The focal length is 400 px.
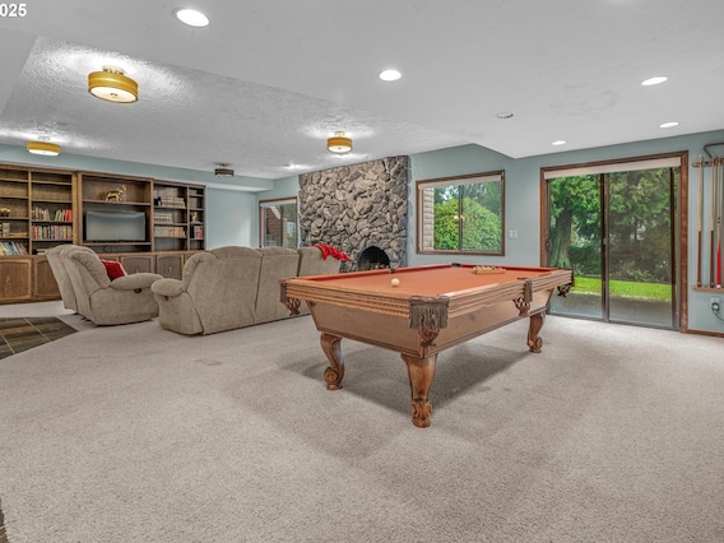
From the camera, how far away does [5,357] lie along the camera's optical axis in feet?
12.1

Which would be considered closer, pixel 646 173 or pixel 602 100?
pixel 602 100

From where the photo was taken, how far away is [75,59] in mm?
3349

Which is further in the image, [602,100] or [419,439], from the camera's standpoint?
[602,100]

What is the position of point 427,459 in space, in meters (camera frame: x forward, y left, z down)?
(1.90, -0.31, 0.89)

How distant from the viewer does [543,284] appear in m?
3.07

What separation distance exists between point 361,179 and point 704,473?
6.59 metres

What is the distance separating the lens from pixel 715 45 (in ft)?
7.72

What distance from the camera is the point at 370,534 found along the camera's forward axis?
142 centimetres

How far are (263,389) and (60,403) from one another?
4.07 feet

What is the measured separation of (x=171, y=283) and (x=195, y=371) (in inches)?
60.7

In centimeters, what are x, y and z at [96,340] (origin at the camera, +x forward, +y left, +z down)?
(424, 271, 71)

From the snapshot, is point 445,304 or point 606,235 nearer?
point 445,304

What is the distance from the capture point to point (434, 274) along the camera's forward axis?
3.58 m

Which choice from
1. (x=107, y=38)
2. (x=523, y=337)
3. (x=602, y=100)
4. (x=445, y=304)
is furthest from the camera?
(x=523, y=337)

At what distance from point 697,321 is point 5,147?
9.85m

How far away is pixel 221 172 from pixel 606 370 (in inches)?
280

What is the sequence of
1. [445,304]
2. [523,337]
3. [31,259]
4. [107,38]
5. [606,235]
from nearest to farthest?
[445,304]
[107,38]
[523,337]
[606,235]
[31,259]

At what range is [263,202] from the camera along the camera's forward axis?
10.1 meters

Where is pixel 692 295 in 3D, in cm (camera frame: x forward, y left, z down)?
(439, -370, 26)

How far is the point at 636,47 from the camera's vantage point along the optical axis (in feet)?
7.91

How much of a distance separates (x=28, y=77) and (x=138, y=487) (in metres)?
3.94

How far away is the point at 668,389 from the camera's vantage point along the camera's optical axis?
9.03ft
